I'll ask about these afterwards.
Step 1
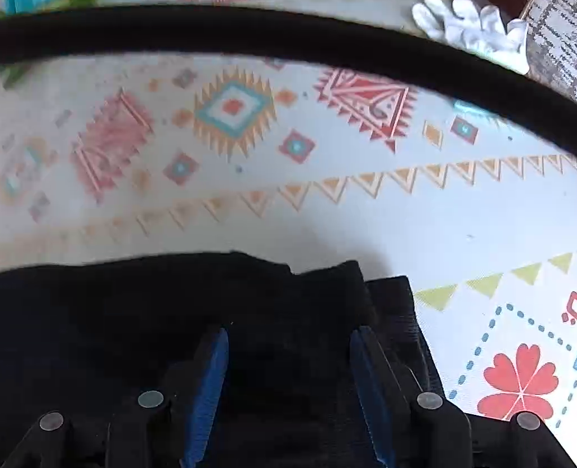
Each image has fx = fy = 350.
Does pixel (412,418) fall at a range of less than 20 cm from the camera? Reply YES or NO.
YES
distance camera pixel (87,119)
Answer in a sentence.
I'd say 22.8 cm.
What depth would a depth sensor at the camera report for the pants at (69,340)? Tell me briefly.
Depth: 13.8 cm.
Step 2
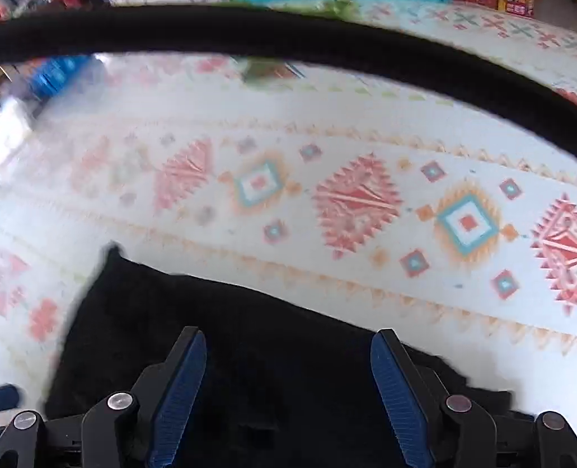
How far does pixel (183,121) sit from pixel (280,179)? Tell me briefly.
18.6 cm
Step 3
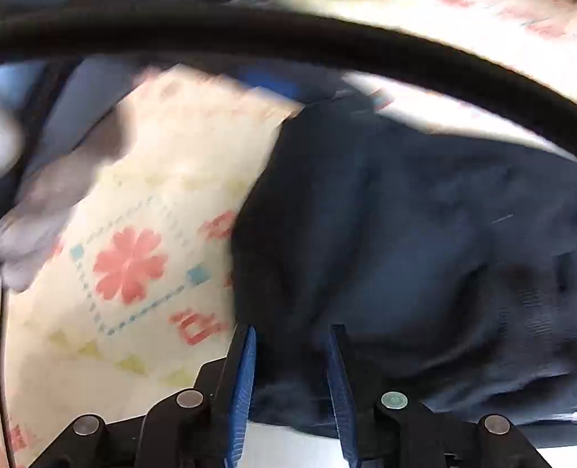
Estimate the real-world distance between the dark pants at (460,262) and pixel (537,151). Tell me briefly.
Best guess: 10.4 cm.
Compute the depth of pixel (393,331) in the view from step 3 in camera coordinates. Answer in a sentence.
Pixel (393,331) in the view from step 3 sits about 14.3 cm away.
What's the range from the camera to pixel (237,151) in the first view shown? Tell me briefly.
Somewhere near 20.0 cm.
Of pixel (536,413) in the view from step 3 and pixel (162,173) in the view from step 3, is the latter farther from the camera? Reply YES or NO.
YES
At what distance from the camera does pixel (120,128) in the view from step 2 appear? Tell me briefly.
Roughly 46.1 cm from the viewpoint.
